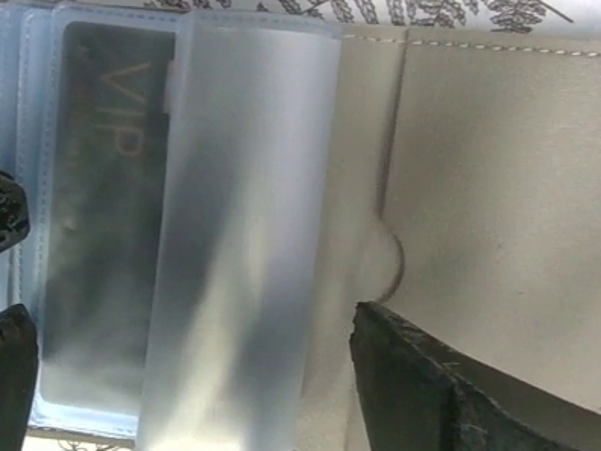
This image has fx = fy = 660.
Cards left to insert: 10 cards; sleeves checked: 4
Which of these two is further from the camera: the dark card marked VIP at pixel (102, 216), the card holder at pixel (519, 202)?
The card holder
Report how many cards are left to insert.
There are 10 cards left to insert.
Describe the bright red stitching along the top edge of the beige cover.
The stitching along the top edge of the beige cover is pale, not bright red.
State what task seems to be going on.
Handling a card in a card holder
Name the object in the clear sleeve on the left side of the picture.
A dark VIP card
